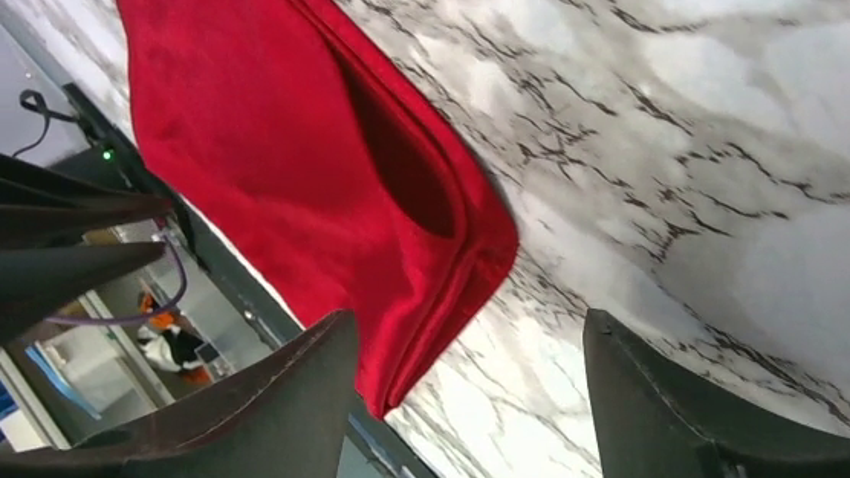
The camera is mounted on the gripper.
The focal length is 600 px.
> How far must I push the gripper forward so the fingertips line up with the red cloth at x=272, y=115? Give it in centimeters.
11.1 cm.
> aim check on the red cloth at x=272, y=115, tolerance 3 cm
Nope.
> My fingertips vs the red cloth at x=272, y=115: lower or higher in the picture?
Lower.
